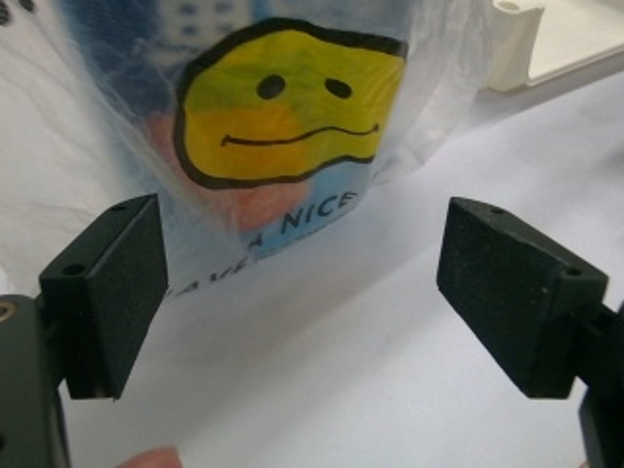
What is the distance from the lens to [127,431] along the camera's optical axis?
19.2 centimetres

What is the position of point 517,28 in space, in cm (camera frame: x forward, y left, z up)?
(32.8, -15.2, 15.4)

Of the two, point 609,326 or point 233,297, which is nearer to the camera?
point 609,326

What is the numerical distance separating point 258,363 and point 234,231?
70 mm

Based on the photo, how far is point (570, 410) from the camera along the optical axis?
0.226m

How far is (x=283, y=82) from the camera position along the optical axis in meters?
0.168

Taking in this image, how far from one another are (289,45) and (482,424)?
198mm

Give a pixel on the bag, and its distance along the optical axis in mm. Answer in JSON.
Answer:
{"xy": [155, 117], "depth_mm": 153}

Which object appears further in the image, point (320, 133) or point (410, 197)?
point (410, 197)

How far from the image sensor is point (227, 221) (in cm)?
20.9

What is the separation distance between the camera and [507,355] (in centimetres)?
8.9

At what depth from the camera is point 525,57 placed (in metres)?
0.350

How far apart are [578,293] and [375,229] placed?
0.681ft

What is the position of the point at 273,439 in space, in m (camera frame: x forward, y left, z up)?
(0.199, 0.018, -0.098)

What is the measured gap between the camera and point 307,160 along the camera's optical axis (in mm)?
207

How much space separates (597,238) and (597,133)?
123 millimetres

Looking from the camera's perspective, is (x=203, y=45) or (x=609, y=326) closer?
(x=609, y=326)

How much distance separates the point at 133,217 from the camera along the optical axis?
0.296ft
